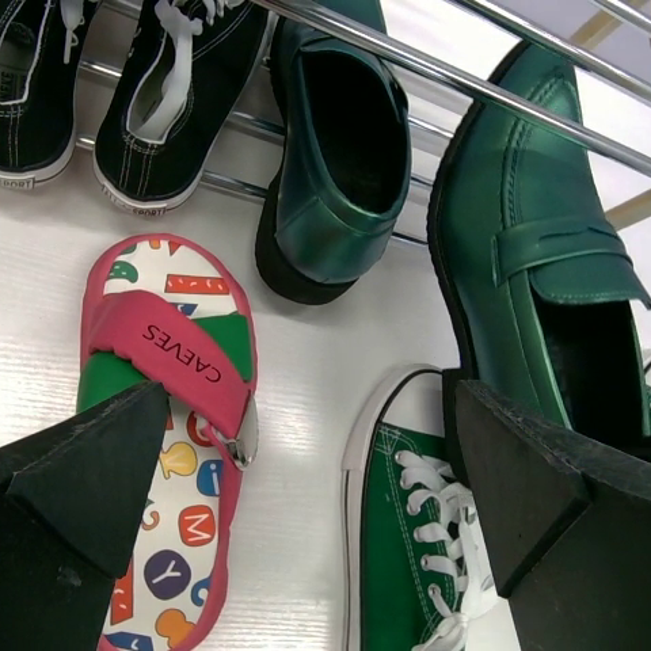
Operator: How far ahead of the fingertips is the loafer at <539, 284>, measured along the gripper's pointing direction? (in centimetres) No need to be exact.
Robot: 12 cm
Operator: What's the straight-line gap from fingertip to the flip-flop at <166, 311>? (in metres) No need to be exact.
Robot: 0.16 m
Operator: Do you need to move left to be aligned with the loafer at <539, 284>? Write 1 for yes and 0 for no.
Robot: 0
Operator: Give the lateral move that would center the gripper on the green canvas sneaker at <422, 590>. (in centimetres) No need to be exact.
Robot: Right 6 cm
